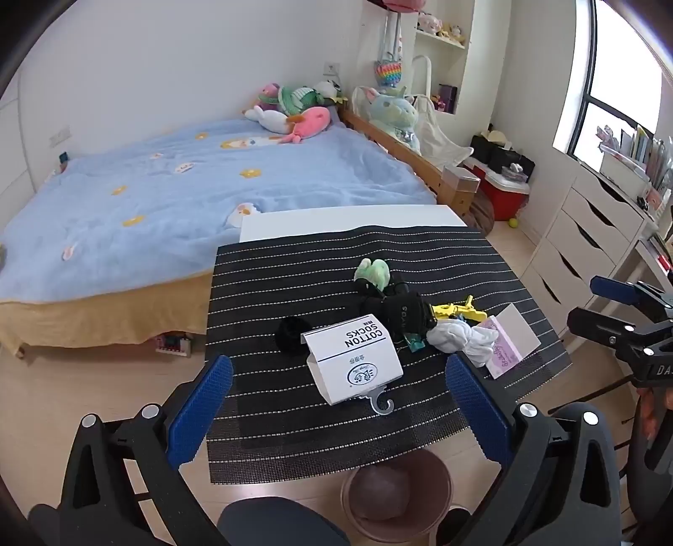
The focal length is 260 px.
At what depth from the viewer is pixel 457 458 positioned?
0.548 m

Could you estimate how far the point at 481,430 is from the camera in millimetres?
71

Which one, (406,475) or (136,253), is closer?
(136,253)

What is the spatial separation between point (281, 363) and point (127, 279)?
1.463 feet

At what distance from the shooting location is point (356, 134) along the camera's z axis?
92.1 cm

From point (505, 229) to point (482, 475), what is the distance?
142.8cm

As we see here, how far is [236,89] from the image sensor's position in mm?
1027

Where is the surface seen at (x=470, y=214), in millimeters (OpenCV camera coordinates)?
(726, -388, 1268)

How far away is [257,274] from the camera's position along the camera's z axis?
30.6 cm

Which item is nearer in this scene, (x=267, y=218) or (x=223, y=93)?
(x=267, y=218)

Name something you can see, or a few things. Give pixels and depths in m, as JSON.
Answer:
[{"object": "black woven mat", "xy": [295, 269], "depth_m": 0.316}, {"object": "white table", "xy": [337, 216], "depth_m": 0.408}, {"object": "fuzzy green scrunchie", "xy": [372, 271], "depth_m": 0.280}, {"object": "white cardboard sock box", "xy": [353, 357], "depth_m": 0.194}]

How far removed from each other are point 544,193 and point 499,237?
47.1 centimetres

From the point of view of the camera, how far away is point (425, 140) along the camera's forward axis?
1227 mm

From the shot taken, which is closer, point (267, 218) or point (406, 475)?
point (267, 218)

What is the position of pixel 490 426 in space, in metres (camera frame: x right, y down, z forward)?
(0.050, 0.047, 0.066)

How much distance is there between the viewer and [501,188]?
4.032ft

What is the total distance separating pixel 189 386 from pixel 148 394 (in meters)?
0.812

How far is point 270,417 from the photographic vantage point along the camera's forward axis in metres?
0.192
